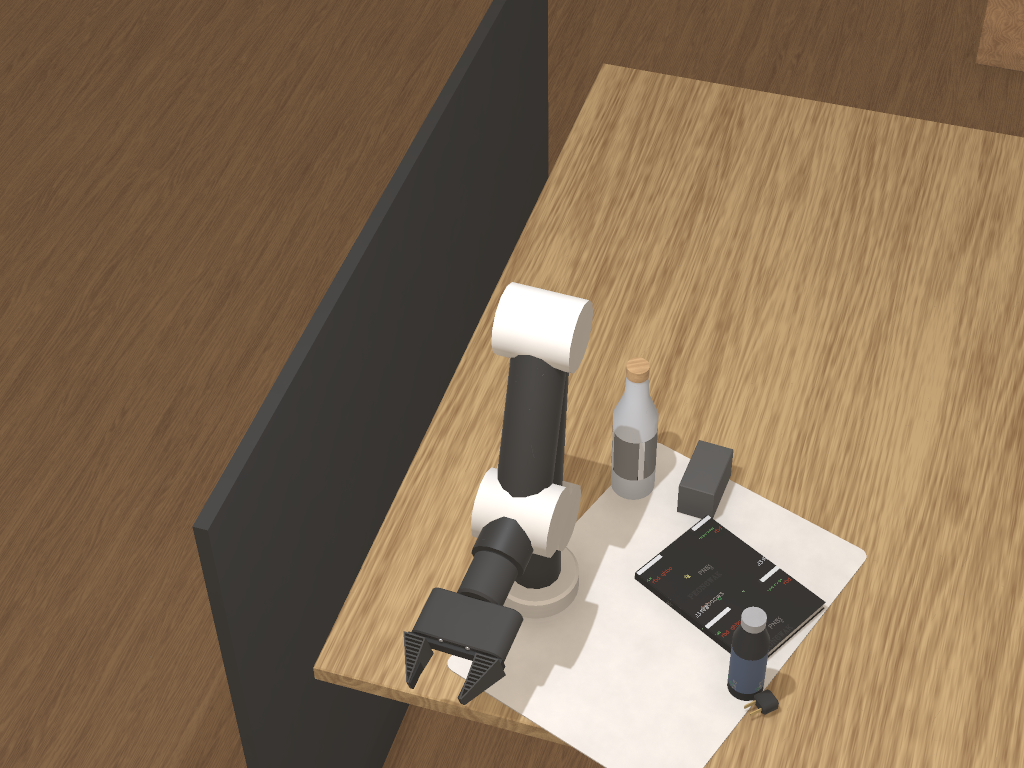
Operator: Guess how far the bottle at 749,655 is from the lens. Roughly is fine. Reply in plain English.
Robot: It's roughly 2.2 meters from the lens.
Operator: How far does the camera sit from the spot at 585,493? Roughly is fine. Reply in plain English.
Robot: 2.5 meters from the camera.
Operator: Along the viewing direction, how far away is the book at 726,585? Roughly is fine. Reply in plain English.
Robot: Looks like 2.4 meters.
